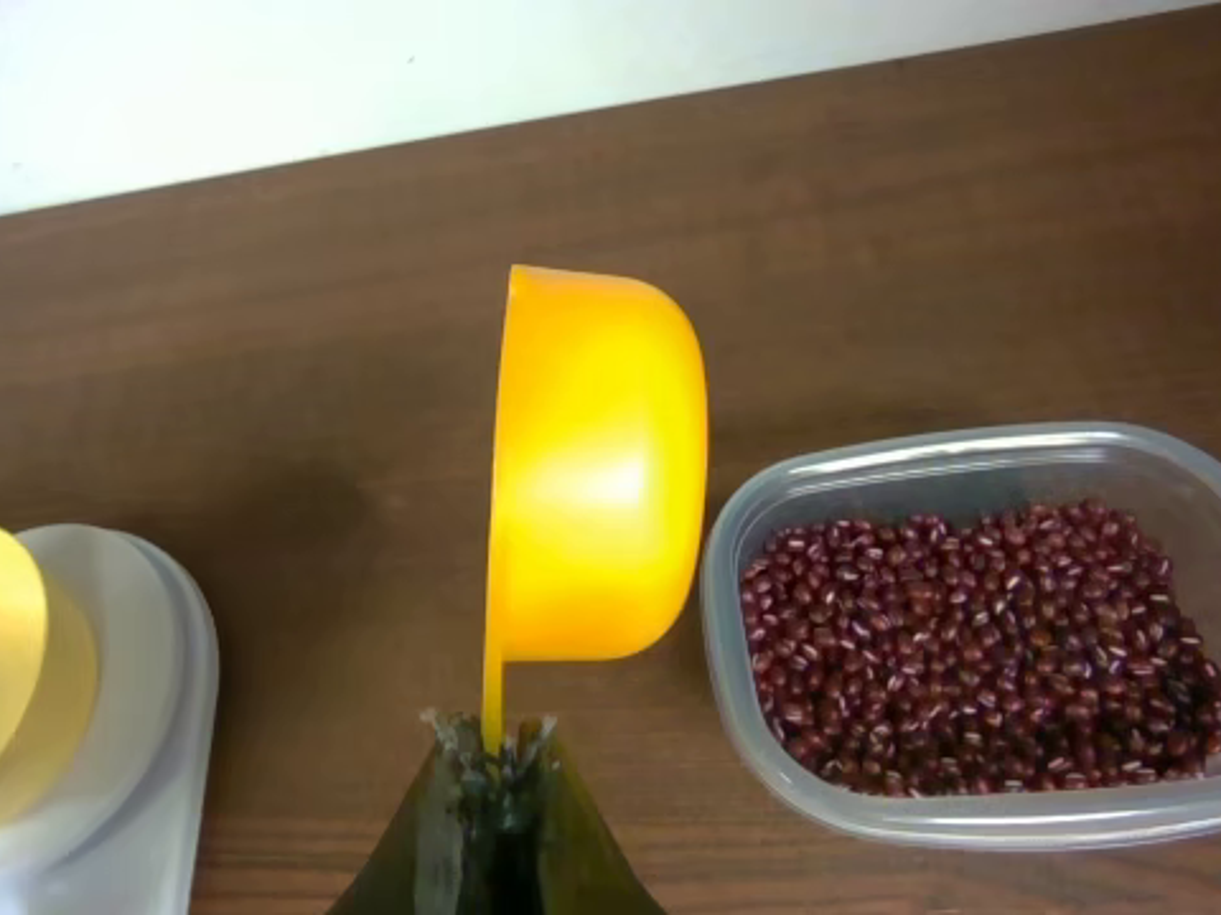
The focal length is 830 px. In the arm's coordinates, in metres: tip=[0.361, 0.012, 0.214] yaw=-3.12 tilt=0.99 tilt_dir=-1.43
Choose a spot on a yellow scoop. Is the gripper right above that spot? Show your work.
Yellow scoop: at (591, 458)
Where the gripper would land: (629, 892)
Error right in the image ≈ 0.013 m, ignoring height (the point only appears left of the landing spot because of the viewpoint)
Error up in the image ≈ 0.028 m
Image right, in the arm's axes = (cos(yaw), sin(yaw)) = (cos(-3.12), sin(-3.12)) = (-1.000, -0.022)
Image up, in the arm's axes = (-sin(yaw), cos(yaw)) = (0.022, -1.000)
Move = error right * image right + error up * image up = 0.013 * (-1.000, -0.022) + 0.028 * (0.022, -1.000) = (-0.012, -0.028) m
Target = tip + move = (0.361, 0.012) + (-0.012, -0.028) = (0.349, -0.016) m
Length of the move = sqrt((-0.012)^2 + (-0.028)^2) = 0.030 m
Lined up (within 0.02 m)? 0.030 >= 0.02, so no
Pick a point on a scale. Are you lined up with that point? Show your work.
Scale: at (136, 738)
Where the gripper would land: (629, 892)
Error right in the image ≈ -0.176 m
Error up in the image ≈ 0.049 m
Image right, in the arm's axes = (cos(yaw), sin(yaw)) = (cos(-3.12), sin(-3.12)) = (-1.000, -0.022)
Image up, in the arm's axes = (-sin(yaw), cos(yaw)) = (0.022, -1.000)
Move = error right * image right + error up * image up = -0.176 * (-1.000, -0.022) + 0.049 * (0.022, -1.000) = (0.177, -0.045) m
Target = tip + move = (0.361, 0.012) + (0.177, -0.045) = (0.538, -0.033) m
Length of the move = sqrt(0.177^2 + (-0.045)^2) = 0.183 m
Lined up (within 0.02 m)? 0.183 >= 0.02, so no
